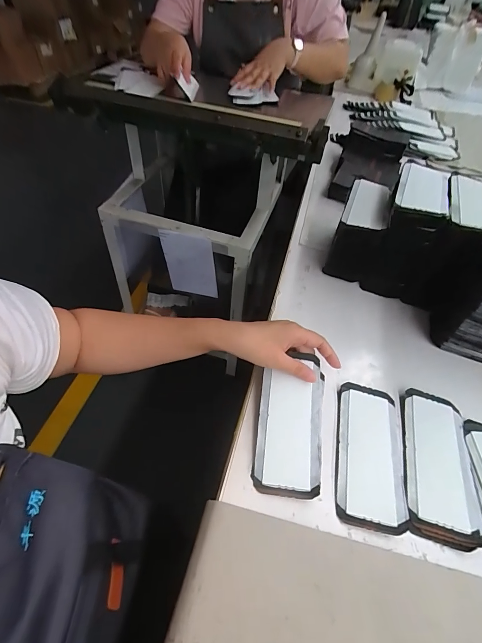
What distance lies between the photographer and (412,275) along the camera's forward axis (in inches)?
20.80

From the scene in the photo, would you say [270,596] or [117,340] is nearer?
[270,596]

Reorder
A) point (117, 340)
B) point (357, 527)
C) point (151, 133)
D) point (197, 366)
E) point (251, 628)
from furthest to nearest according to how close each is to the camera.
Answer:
1. point (197, 366)
2. point (151, 133)
3. point (117, 340)
4. point (357, 527)
5. point (251, 628)

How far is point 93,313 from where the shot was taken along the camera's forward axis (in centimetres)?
42.1

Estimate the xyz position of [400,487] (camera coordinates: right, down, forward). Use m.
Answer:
(0.179, 0.187, 0.363)

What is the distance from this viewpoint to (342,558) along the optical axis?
322 mm

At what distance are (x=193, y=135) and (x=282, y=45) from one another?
0.344 meters

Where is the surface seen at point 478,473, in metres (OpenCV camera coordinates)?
(0.281, 0.180, 0.382)

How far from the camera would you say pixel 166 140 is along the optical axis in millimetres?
795

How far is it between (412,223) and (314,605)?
481 mm

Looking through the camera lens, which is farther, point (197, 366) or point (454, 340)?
point (197, 366)

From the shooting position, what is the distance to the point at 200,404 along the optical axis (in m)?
1.254

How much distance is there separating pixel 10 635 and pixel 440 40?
210.4cm

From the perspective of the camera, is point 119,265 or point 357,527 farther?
point 119,265

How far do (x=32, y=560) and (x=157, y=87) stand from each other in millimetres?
929

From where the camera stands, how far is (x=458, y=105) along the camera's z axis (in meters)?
1.393

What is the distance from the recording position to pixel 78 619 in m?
0.309

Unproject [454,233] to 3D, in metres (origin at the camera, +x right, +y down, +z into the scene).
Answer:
(0.306, -0.126, 0.464)

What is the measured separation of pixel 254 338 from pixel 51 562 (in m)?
0.268

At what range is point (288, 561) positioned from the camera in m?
0.315

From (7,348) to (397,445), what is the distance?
42.1 centimetres

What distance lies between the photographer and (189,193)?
1.024m

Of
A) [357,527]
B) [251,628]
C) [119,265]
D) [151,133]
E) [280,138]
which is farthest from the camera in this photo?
[119,265]
